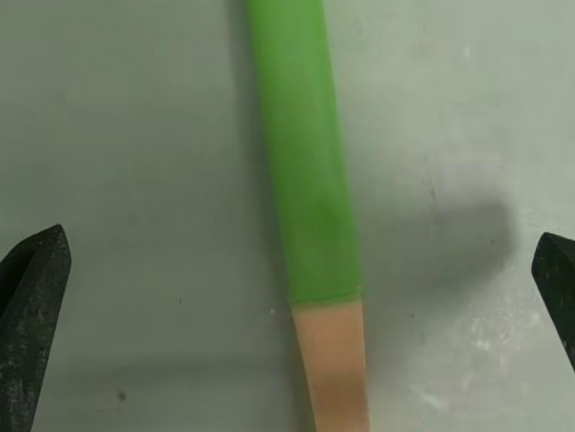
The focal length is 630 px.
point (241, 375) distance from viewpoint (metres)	0.138
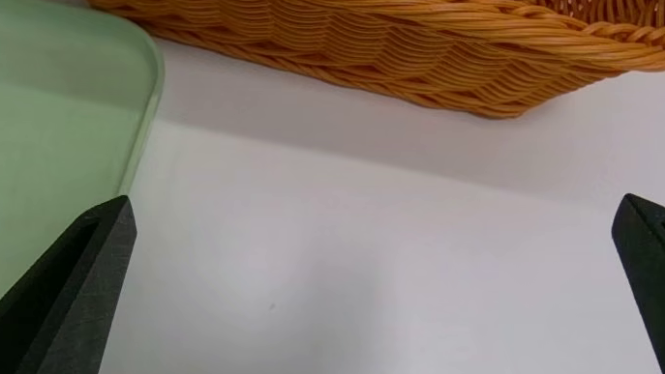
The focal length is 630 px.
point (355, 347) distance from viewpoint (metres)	0.248
